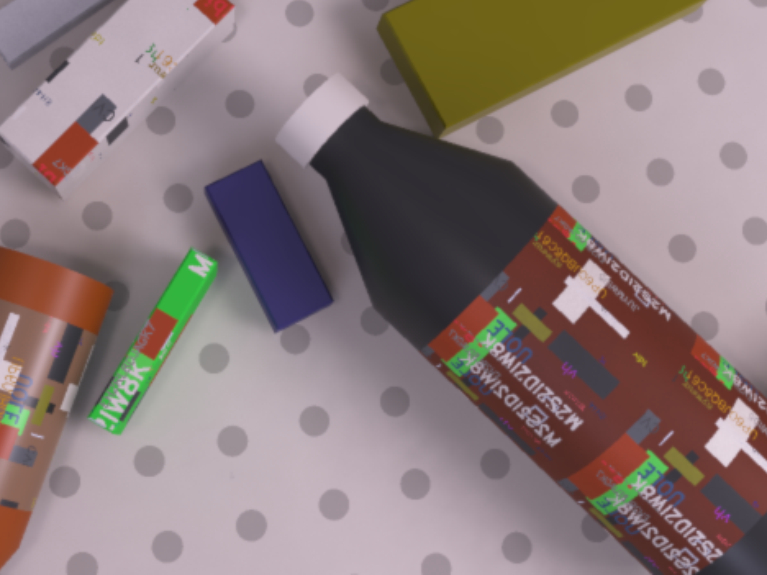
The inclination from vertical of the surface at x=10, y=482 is 47 deg.
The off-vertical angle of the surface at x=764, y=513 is 85 deg.
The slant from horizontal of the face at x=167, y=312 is 0 deg.
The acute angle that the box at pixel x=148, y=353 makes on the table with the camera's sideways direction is 60 deg.
